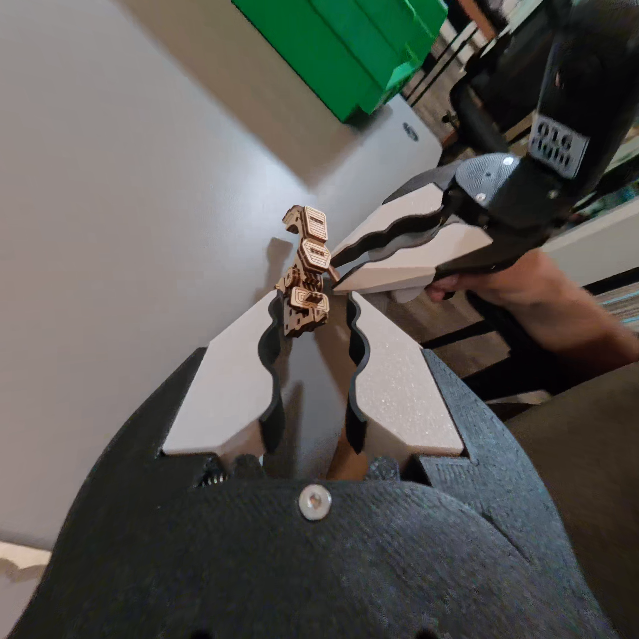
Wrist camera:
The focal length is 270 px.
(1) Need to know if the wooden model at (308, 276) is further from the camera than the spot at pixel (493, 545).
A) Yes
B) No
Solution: A
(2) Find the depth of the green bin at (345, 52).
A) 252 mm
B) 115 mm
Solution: A
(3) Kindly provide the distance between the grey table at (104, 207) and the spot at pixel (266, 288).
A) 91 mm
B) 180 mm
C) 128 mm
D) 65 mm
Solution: A
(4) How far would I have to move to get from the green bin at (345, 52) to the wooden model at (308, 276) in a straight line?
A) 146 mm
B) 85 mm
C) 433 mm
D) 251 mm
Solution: D
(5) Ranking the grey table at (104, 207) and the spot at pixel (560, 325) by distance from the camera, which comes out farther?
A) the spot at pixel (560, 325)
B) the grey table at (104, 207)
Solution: A
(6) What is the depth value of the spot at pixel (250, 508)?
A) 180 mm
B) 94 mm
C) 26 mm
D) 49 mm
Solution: D
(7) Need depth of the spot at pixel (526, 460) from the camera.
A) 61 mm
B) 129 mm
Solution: A
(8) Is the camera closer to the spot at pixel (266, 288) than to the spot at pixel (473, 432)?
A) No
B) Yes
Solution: A
